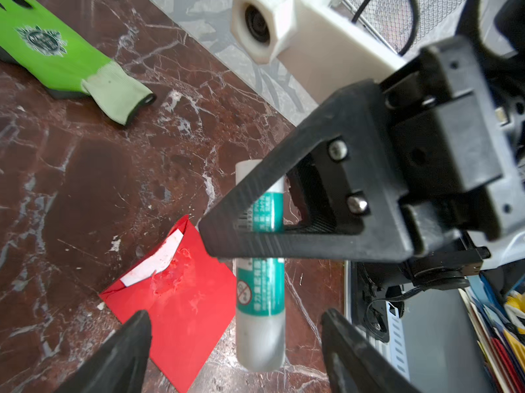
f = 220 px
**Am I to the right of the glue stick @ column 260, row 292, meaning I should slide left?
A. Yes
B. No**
B.

